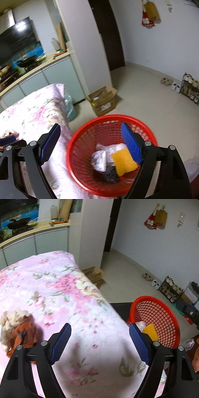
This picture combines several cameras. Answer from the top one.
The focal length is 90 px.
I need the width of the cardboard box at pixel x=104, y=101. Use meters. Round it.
0.30 m

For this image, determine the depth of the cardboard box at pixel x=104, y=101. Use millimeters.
1048 mm

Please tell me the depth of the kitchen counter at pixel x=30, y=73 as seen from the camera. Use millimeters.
938 mm

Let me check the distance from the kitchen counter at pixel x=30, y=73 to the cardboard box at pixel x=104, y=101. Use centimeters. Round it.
95 cm

